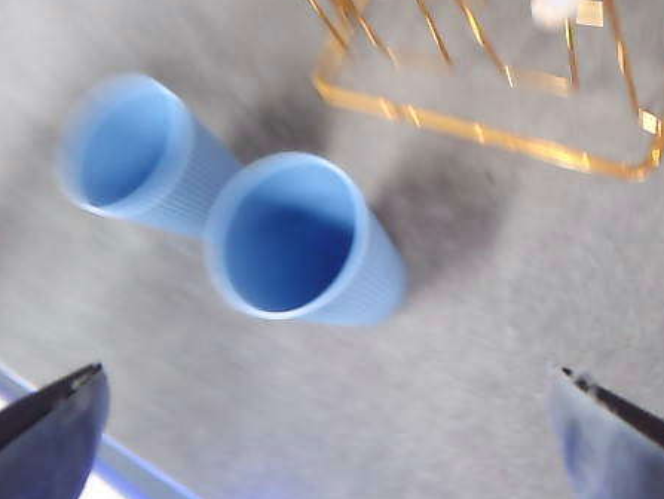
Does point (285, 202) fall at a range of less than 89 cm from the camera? Yes
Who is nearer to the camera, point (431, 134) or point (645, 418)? Point (645, 418)
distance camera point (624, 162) 37.2 cm
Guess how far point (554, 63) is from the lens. 40.7 cm
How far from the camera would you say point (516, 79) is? 41.4 cm
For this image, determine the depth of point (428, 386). 38.1 cm
